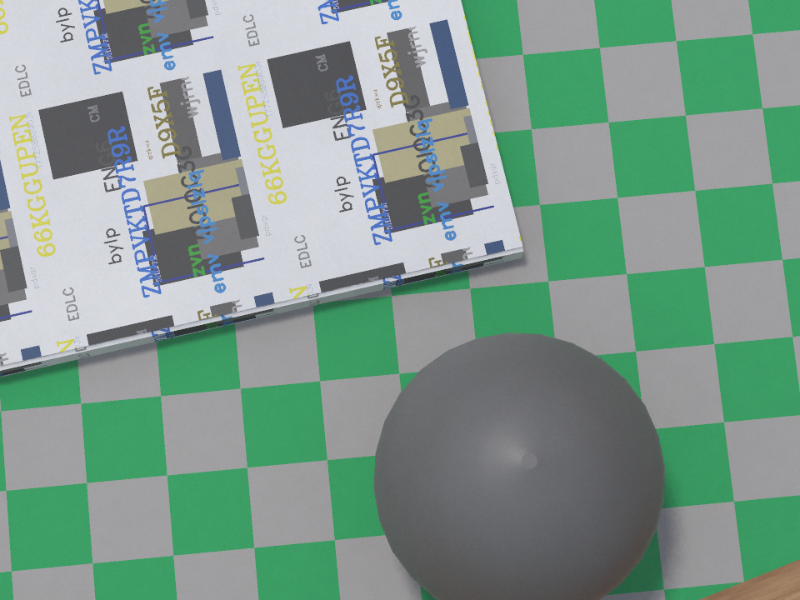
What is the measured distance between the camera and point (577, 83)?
0.578 meters

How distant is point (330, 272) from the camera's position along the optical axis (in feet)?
1.831

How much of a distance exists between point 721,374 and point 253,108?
133 mm

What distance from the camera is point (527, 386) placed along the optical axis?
500mm

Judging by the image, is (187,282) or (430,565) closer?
(430,565)

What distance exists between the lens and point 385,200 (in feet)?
1.843

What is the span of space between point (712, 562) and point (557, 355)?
0.262ft

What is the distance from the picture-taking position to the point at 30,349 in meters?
0.553

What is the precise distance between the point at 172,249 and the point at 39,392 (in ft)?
0.158

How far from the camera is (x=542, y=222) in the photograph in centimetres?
57.1

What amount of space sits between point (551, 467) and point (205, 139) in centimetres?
13.1

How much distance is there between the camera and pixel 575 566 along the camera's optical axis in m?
0.499

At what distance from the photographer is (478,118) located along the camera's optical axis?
566 mm

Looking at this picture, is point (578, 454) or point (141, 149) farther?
point (141, 149)

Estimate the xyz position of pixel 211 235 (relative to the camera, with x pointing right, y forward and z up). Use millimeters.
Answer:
(-46, 559, 16)

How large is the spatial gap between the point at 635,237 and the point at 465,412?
0.093m

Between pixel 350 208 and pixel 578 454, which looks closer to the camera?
pixel 578 454

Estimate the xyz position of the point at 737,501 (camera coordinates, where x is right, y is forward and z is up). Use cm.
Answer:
(8.2, 55.9, -4.9)

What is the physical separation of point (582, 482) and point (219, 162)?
0.428 feet

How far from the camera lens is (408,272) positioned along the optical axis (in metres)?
0.559

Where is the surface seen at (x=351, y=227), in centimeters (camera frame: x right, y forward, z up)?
(-1.2, 56.0, 1.8)
